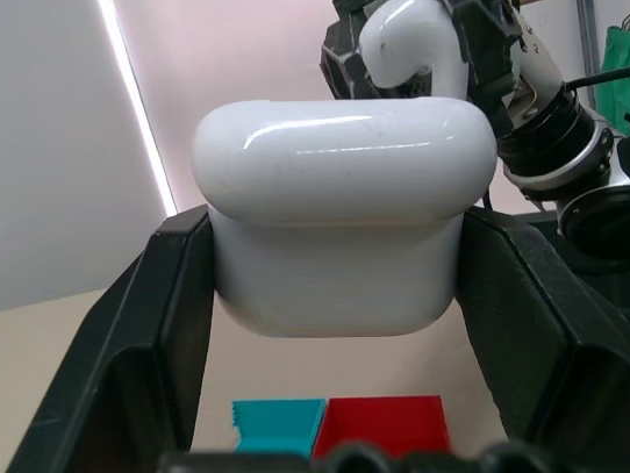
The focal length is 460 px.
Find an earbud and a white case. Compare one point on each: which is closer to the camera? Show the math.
Earbud: pixel (410, 36), depth ≈ 12.0 cm
White case: pixel (342, 223), depth ≈ 7.9 cm
Compare the depths: 7.9 < 12.0
Answer: white case
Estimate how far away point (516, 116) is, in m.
0.274
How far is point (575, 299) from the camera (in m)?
0.064
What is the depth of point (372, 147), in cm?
7.2
